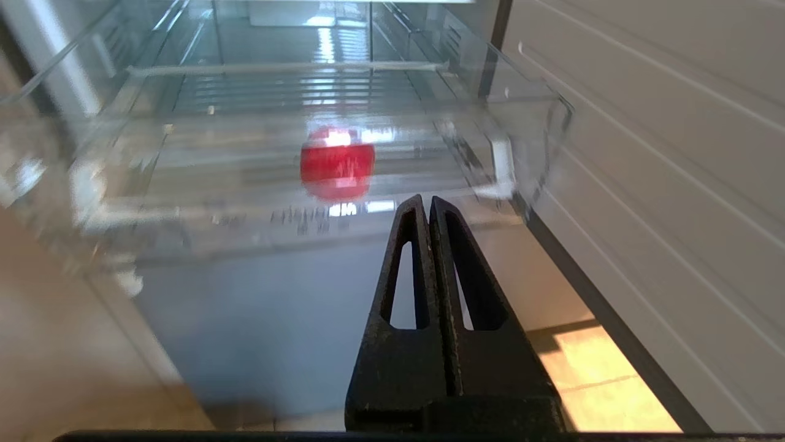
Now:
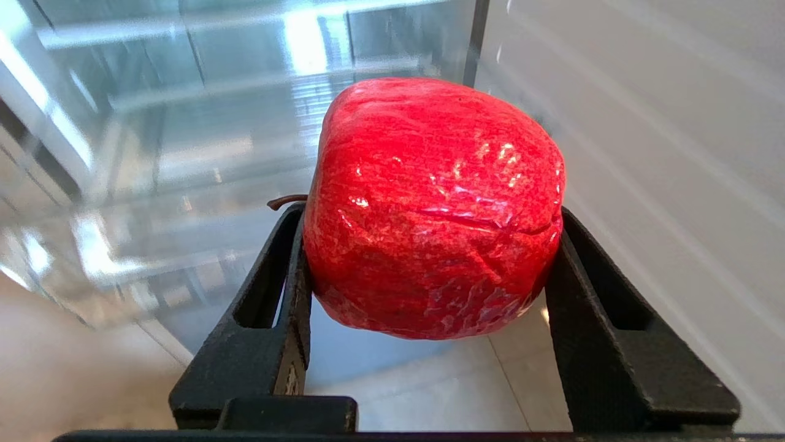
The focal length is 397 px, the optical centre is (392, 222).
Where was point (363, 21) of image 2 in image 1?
[386, 20]
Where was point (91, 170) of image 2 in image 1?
[95, 132]
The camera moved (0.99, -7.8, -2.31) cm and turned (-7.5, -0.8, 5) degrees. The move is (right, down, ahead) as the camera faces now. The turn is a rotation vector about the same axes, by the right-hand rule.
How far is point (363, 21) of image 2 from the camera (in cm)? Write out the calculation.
In image 1: (386, 20)
Lens distortion: small
Without the rotation = (386, 20) rotated by (7.5, 0.8, -5) degrees = (370, -49)
Disparity in y = -49 - 21 = -70 px
Pixels from centre = -49 - 222 = -271 px
Depth = (focal length * move down - pixels from centre * move ahead) / disparity = (397 * (-7.8) - (-271) * (-2.31)) / (-70) = (-3096.6 - 626.01) / (-70) = -3722.61 / (-70) = 53.2 cm
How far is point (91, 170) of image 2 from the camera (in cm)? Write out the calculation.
In image 1: (95, 132)
Lens distortion: small
Without the rotation = (95, 132) rotated by (7.5, 0.8, -5) degrees = (84, 104)
Disparity in y = 104 - 170 = -66 px
Pixels from centre = 104 - 222 = -118 px
Depth = (focal length * move down - pixels from centre * move ahead) / disparity = (397 * (-7.8) - (-118) * (-2.31)) / (-66) = (-3096.6 - 272.58) / (-66) = -3369.18 / (-66) = 51.0 cm
